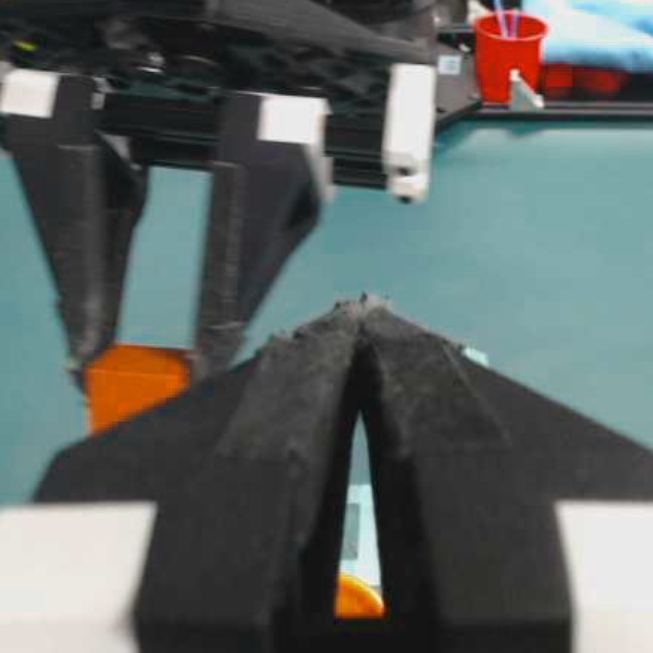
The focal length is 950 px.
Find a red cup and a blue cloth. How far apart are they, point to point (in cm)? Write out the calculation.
Red cup: at (510, 54), depth ~ 76.4 cm
Blue cloth: at (611, 23), depth ~ 82.9 cm
Gap across the image ~ 11.0 cm
Depth gap = 82.9 - 76.4 = 6.5 cm
Straight-line distance = sqrt(gap across the image**2 + depth gap**2) = sqrt(11.0**2 + 6.5**2) = 12.8 cm
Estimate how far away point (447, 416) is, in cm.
7.6
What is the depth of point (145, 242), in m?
0.607
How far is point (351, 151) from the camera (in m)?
0.245
